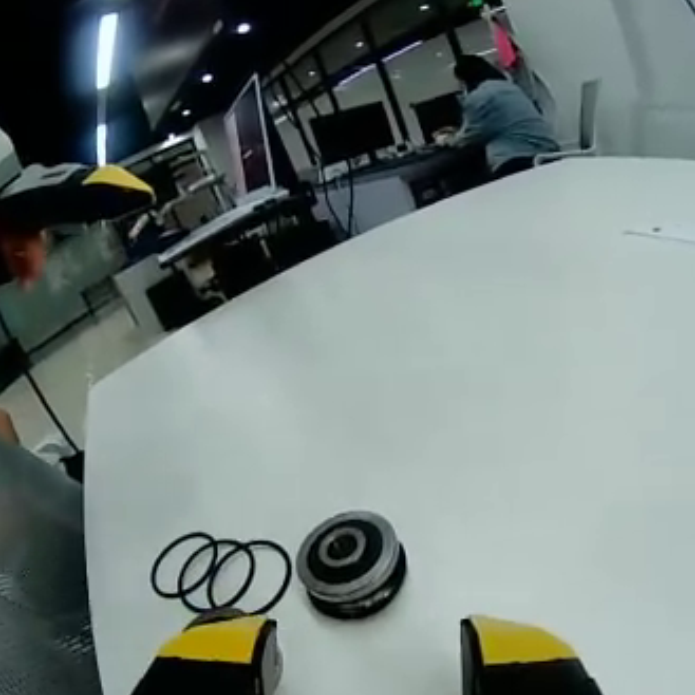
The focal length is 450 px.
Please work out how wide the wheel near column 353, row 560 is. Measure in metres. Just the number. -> 0.040
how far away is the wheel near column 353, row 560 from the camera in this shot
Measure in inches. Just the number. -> 6.3
